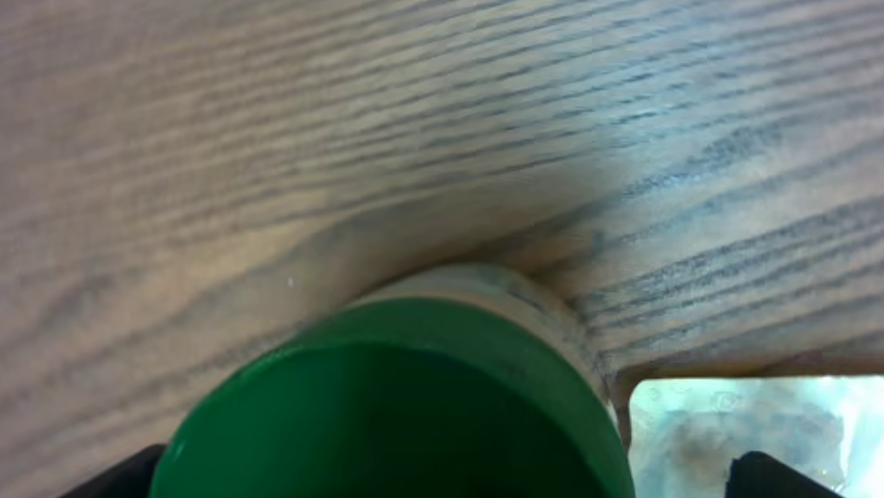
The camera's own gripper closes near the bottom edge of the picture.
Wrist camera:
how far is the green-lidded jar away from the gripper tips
29 mm
